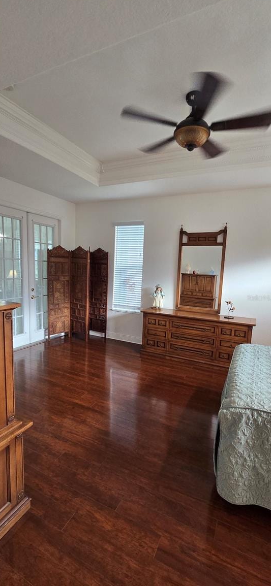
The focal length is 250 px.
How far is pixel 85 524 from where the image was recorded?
1.46 meters

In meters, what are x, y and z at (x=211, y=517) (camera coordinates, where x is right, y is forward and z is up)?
(0.47, 1.55, -1.40)

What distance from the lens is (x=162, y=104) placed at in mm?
2477

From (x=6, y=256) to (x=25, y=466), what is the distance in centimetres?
320

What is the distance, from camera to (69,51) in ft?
4.98

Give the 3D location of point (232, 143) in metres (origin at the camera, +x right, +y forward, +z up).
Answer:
(1.18, 3.11, 1.82)

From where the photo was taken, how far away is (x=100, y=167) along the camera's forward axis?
3928 mm

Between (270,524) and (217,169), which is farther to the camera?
(217,169)

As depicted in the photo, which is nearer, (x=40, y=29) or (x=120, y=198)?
(x=40, y=29)

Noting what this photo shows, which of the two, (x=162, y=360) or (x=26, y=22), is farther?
(x=162, y=360)

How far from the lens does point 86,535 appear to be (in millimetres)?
1400

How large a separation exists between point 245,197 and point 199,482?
387 cm

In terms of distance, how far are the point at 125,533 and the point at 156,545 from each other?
0.18 meters

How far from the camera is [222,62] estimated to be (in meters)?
1.97

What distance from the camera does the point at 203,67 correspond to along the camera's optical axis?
6.66 feet

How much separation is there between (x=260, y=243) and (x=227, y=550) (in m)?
3.72

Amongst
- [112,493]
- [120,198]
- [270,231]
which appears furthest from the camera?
[120,198]

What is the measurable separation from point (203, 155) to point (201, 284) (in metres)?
2.01

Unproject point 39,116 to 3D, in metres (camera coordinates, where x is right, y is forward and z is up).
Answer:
(-1.03, 2.73, 1.89)

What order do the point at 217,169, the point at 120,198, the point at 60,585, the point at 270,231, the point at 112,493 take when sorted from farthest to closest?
the point at 120,198, the point at 270,231, the point at 217,169, the point at 112,493, the point at 60,585

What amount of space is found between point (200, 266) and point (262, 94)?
245cm

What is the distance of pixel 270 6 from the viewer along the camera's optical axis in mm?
1514

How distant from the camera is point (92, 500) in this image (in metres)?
1.61
